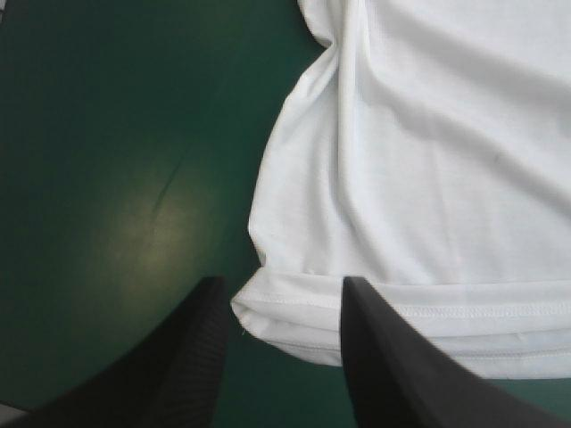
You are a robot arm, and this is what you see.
the spot at pixel (332, 118) distance from lens:
29.1 centimetres
the spot at pixel (24, 181) observed depth:
30.9 centimetres
the spot at pixel (556, 323) depth value:
26.2 centimetres
the spot at pixel (558, 71) distance to camera:
27.8 centimetres
distance from the spot at pixel (296, 216) to the spot at pixel (447, 320):
11.0 centimetres
